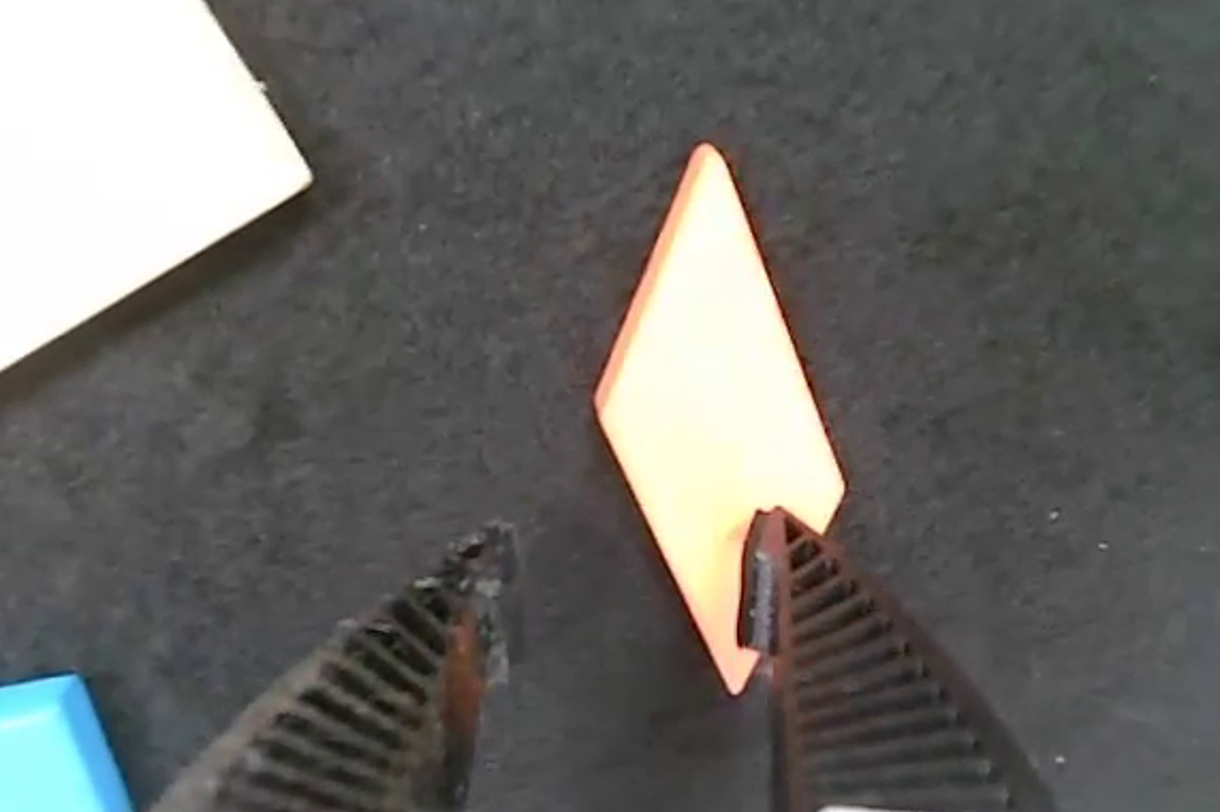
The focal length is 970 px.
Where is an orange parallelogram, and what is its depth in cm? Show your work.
Position in the image: (718, 407)
Endpoints: (615, 457), (808, 386)
Size in the image = √((808 − 615)² + (457 − 386)²) = 206 px
Physical size ≈ 2.9 cm
Distance = focal length × physical size ÷ size in the image = 970 × 2.9 ÷ 206 = 13.7 cm
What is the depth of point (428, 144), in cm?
11.5
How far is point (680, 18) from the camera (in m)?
0.115
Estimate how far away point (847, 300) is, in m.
0.132
